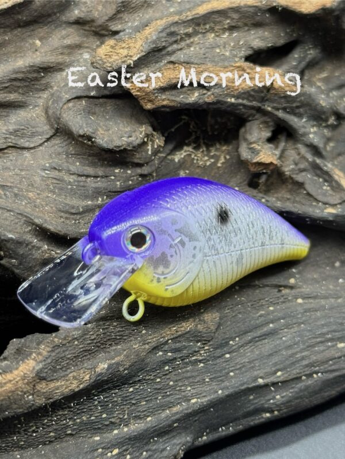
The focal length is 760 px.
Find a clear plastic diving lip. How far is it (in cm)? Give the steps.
Position in the image: (75, 286)
Edges: (25, 305), (140, 259)
Size in the image = sqrt((140 - 25)^2 + (305 - 259)^2) = 124 px
True size ≈ 3.1 cm
Distance from the camera = focal length * true size / size in the image = 760 * 3.1 / 124 = 19.0 cm
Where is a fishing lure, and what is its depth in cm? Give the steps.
Position in the image: (163, 250)
Edges: (18, 292), (282, 218)
Size in the image = sqrt((282 - 18)^2 + (292 - 218)^2) = 274 px
True size ≈ 7.0 cm
Distance from the camera = focal length * true size / size in the image = 760 * 7.0 / 274 = 19.4 cm
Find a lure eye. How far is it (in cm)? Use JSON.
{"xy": [138, 239], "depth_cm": 18.9}
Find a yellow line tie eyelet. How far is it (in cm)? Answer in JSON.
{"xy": [140, 309], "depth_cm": 19.8}
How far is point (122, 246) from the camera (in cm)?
18.7
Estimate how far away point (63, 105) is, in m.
0.21
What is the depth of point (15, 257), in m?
0.20
